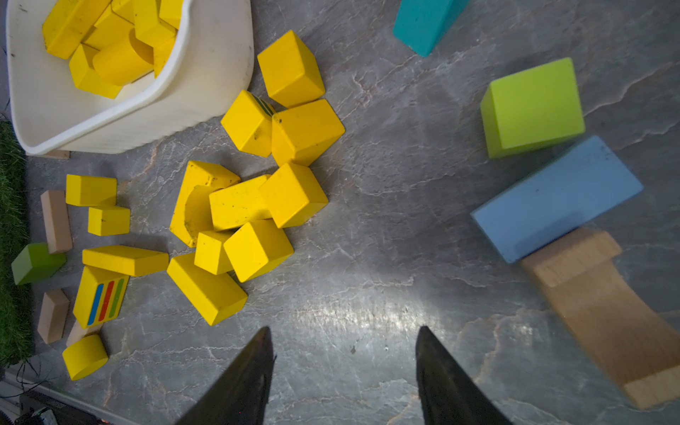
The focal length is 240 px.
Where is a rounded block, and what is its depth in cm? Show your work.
Position in the image: (86, 356)
Opposite edges: (78, 341), (91, 373)
Apparent span = sqrt((91 - 78)^2 + (373 - 341)^2) = 35 px
Real span: about 3.8 cm
Depth = focal length * real span / apparent span = 240 * 3.8 / 35 = 26.1 cm
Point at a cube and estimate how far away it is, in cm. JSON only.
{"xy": [289, 67], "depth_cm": 15.0}
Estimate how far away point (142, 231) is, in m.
0.26
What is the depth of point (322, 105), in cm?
16.8
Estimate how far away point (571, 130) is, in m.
0.10
